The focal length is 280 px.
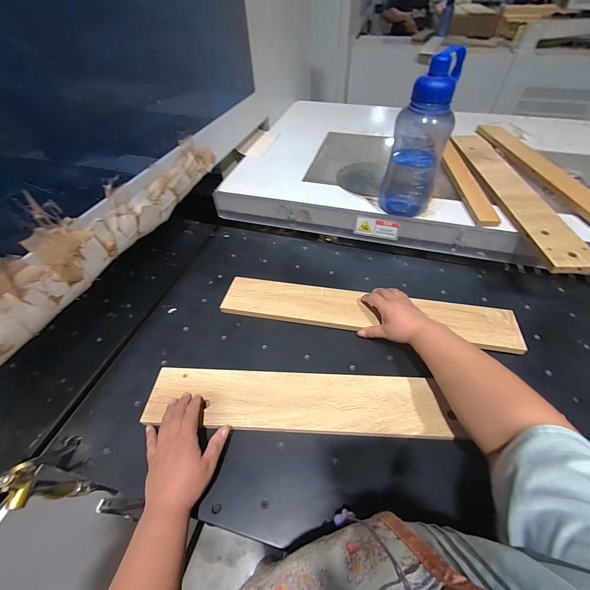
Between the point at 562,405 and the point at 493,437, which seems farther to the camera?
the point at 562,405

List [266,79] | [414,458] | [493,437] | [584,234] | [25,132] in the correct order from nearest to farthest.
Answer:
[493,437] < [414,458] < [584,234] < [25,132] < [266,79]

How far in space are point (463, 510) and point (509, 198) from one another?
23.92 inches

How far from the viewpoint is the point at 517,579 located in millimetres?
183

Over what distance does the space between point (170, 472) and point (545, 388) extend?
593 millimetres

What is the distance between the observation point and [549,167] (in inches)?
26.58

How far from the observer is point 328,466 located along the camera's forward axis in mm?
396

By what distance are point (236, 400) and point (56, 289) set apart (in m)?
0.288

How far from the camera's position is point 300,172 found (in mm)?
741

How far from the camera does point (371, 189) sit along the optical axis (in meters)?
0.669

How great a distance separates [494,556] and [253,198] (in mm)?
687

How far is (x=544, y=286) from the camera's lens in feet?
1.973

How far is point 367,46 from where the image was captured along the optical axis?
1872 mm

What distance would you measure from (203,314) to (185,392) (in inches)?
6.72

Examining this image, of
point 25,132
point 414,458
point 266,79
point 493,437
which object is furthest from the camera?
point 266,79

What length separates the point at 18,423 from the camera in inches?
17.41

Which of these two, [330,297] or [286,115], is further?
[286,115]

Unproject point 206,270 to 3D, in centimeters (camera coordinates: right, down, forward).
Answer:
(-20.5, -5.6, 66.8)

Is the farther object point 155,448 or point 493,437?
point 155,448

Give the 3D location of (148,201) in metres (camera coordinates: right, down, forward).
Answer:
(-0.254, -0.162, 0.501)

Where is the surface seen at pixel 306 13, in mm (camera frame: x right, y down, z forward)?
(44, -1052, 1055)

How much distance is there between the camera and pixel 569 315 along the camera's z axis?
1.811 ft

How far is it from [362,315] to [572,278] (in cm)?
48.6
